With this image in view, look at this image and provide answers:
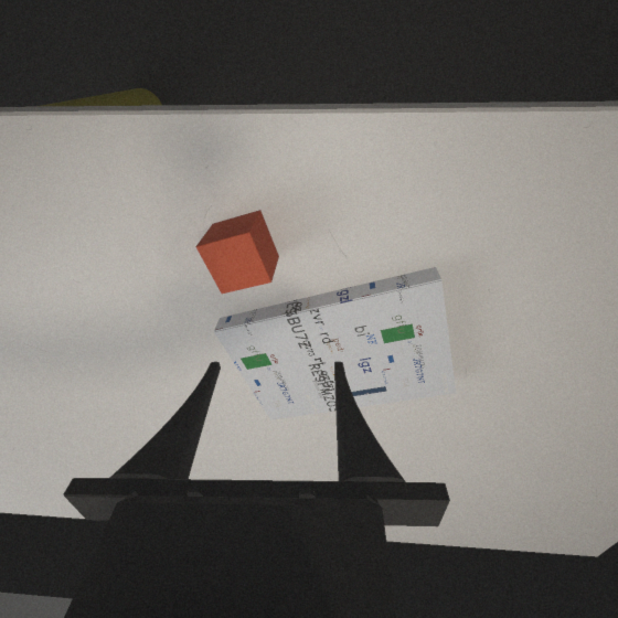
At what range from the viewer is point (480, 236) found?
0.246 m

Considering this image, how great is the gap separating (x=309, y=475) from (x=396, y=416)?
171 millimetres

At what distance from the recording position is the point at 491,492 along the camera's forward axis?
18.15 inches

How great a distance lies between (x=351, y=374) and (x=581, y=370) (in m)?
0.213

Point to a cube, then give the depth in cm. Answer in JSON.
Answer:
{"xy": [240, 253], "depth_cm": 22.4}

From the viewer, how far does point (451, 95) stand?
2.434 ft

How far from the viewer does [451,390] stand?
317 mm

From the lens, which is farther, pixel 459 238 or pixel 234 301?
pixel 234 301

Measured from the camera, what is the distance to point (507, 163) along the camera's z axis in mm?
216

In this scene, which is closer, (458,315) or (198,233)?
(198,233)

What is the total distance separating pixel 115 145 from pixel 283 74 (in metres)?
0.656

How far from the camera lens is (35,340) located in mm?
345

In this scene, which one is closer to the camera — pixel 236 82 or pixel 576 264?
pixel 576 264

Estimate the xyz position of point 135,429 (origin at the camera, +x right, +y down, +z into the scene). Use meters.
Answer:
(-0.219, 0.152, 0.430)

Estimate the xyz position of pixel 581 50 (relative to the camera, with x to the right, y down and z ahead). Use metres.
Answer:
(0.543, -0.517, 0.682)

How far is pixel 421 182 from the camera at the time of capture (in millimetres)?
227

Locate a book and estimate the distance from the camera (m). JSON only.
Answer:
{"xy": [352, 330], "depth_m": 0.283}

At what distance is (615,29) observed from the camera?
66.0 centimetres

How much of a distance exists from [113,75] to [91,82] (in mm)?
58
